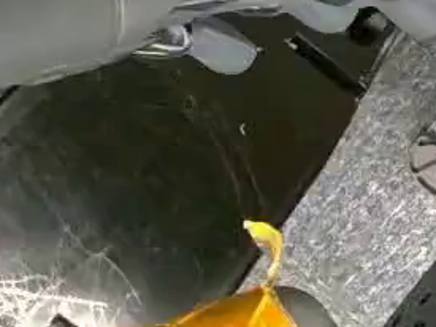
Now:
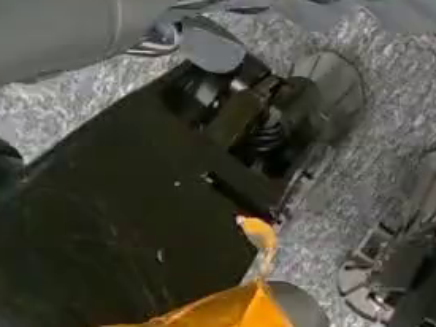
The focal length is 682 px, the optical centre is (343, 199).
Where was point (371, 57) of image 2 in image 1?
out of view
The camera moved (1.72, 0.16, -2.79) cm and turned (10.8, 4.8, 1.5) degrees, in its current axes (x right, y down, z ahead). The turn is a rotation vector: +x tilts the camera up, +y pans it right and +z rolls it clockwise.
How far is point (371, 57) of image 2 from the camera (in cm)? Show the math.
Same point in image 1: out of view, so can't triangulate
Estimated depth ~ 68.5 cm
